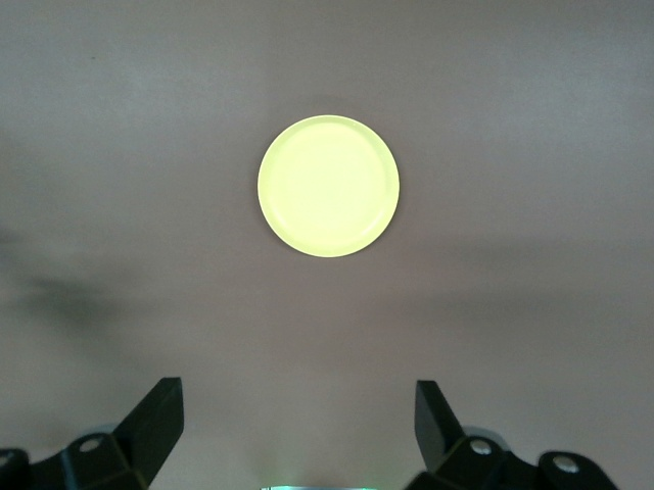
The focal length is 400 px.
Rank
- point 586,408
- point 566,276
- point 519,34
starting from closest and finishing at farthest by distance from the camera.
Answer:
1. point 519,34
2. point 566,276
3. point 586,408

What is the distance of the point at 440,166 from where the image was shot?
528 millimetres

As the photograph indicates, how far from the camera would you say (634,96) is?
0.51 metres

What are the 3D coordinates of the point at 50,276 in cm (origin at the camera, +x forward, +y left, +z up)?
(56.7, 40.4, -4.3)

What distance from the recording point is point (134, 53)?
50.2 centimetres

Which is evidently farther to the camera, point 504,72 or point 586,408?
point 586,408

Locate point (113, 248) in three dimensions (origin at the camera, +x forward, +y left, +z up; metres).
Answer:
(0.557, 0.306, -0.003)

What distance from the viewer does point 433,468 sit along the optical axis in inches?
4.73

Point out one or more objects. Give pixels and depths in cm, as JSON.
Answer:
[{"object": "yellow plate", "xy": [327, 184], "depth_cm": 53.0}]

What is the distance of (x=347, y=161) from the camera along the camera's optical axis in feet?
1.72

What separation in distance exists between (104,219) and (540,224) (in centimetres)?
60.4

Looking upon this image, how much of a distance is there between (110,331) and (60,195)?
207mm

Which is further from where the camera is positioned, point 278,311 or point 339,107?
point 278,311

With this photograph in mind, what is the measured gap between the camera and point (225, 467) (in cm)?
63.4

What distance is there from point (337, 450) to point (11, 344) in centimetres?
52.4

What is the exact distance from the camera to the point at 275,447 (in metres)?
0.62

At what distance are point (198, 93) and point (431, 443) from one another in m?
0.51

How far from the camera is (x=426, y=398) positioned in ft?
0.43
